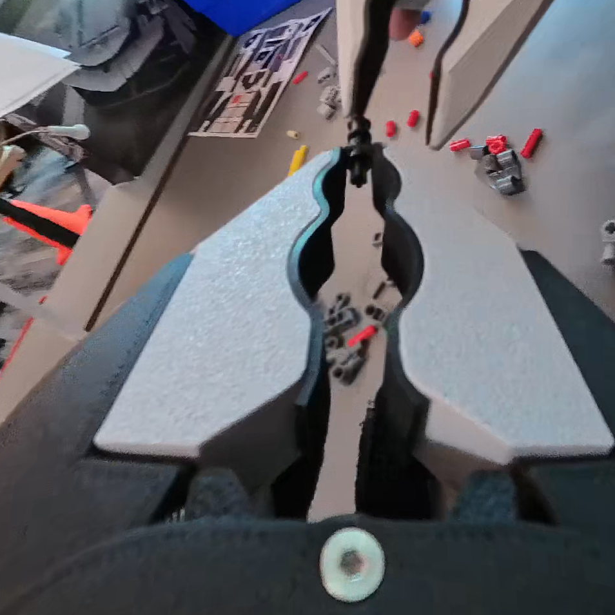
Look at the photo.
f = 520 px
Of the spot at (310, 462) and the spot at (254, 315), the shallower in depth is the spot at (254, 315).
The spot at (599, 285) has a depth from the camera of 18.4 centimeters.
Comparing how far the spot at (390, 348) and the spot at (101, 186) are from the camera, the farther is the spot at (101, 186).
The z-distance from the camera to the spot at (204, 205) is 45.2 centimeters.
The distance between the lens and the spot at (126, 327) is 8.5 centimeters.
